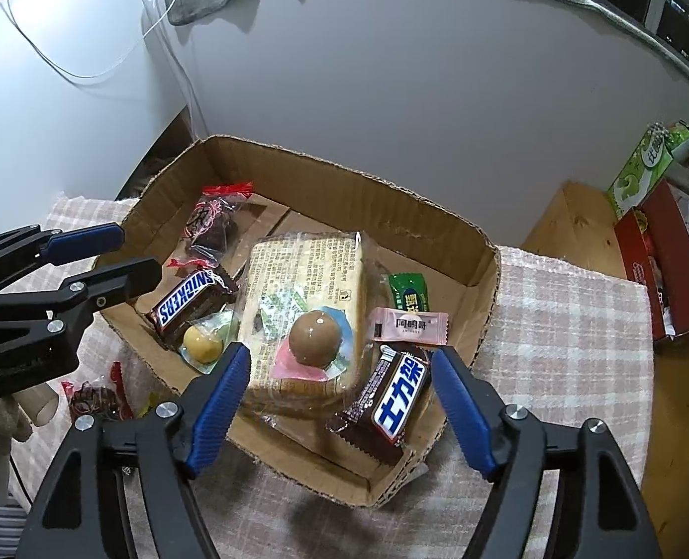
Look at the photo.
closest between the spot at [304, 118] and the spot at [375, 296] - the spot at [375, 296]
estimated depth of the spot at [558, 86] - 381 mm
depth of the spot at [321, 271] - 185 mm
